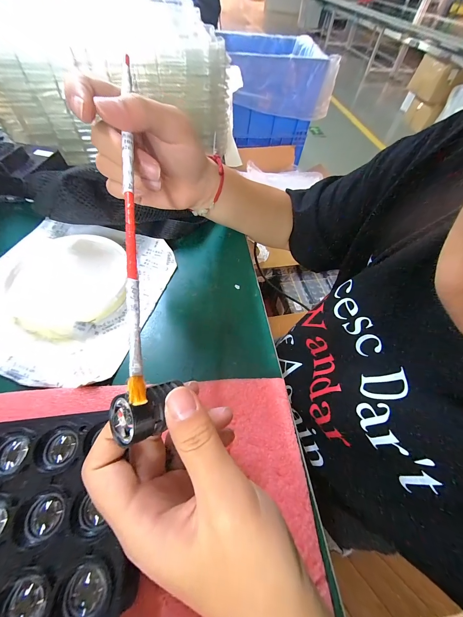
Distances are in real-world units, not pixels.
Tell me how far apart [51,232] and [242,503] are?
361 millimetres

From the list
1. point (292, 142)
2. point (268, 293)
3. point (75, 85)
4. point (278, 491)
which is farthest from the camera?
point (292, 142)

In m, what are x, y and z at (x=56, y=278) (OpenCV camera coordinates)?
(-0.192, -0.033, 0.255)

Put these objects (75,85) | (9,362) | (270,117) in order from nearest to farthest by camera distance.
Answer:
(75,85), (9,362), (270,117)

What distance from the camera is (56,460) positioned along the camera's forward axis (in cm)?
13.9

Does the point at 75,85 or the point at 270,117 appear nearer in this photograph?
the point at 75,85

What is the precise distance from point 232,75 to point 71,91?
25.17 inches

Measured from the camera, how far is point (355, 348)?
0.843 ft

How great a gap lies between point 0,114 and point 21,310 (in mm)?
294

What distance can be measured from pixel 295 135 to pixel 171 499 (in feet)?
4.751

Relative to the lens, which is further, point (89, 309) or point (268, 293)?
point (268, 293)

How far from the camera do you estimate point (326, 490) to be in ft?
0.816

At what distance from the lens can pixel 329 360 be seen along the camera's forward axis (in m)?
0.282

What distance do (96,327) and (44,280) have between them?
86 mm

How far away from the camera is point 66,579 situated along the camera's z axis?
0.365 feet

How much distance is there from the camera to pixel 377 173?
0.239 m

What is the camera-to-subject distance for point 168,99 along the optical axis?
1.119ft

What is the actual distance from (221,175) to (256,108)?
1.097m

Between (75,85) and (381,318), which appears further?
(381,318)

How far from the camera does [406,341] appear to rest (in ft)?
0.710

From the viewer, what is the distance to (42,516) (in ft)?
0.414

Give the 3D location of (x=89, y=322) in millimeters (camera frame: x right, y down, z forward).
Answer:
(-140, 13, 228)

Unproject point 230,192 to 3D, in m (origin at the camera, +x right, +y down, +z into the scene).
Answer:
(-0.001, -0.128, 0.255)
